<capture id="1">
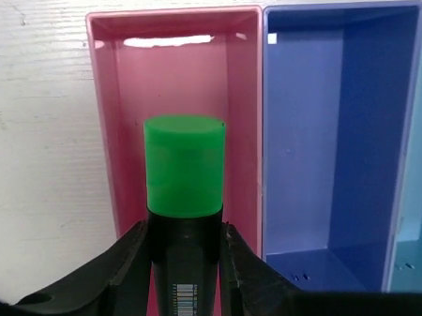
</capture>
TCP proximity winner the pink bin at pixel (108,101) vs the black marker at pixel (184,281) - the black marker
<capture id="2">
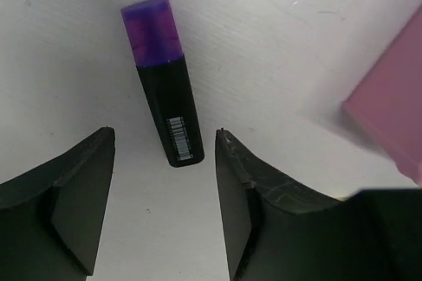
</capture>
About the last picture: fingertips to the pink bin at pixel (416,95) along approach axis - 2.4 cm
